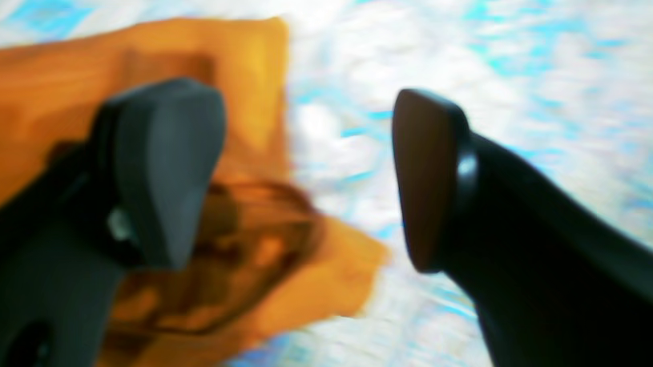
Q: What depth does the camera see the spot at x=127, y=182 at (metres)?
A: ~0.080 m
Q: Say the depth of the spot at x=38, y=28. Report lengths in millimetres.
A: ~198 mm
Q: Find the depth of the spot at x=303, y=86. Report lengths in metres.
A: ~0.273 m
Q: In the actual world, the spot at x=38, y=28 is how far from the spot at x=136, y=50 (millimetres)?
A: ~46 mm
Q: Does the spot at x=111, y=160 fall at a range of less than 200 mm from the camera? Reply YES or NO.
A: YES
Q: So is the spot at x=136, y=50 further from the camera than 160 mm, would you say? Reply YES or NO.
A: YES
